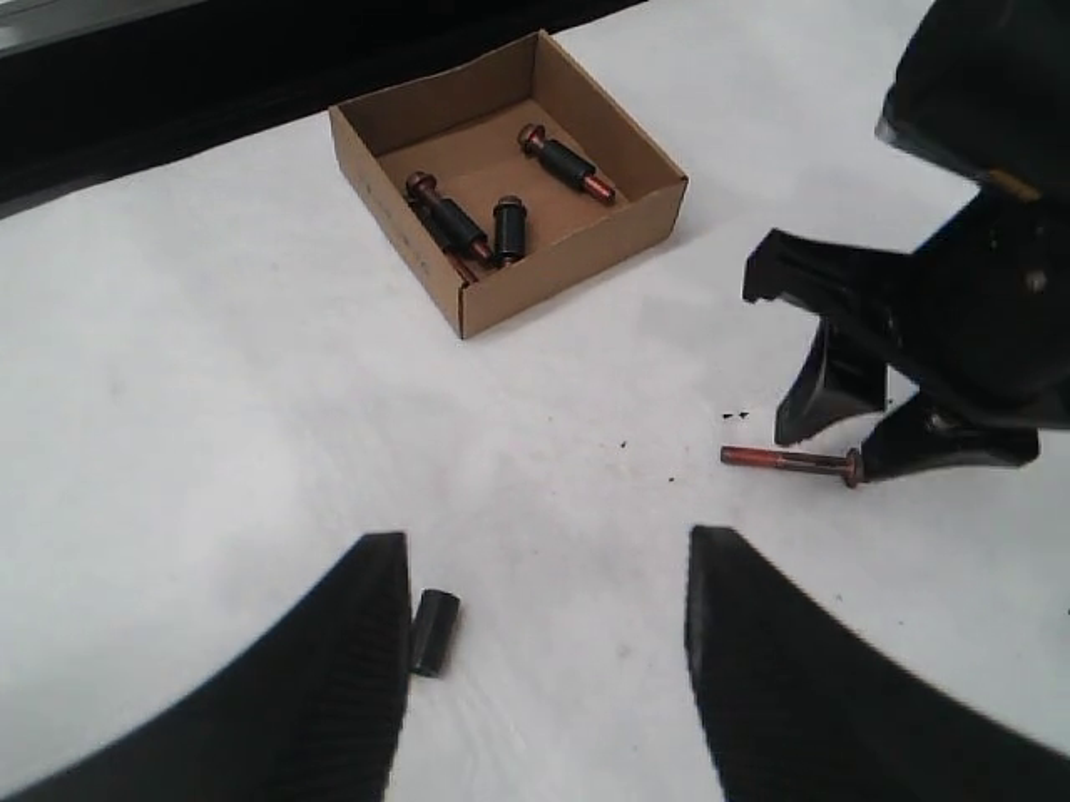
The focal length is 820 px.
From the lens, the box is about 52.9 centimetres away.
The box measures 15.5 centimetres across.
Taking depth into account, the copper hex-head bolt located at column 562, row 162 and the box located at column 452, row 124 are 7.9 centimetres apart.
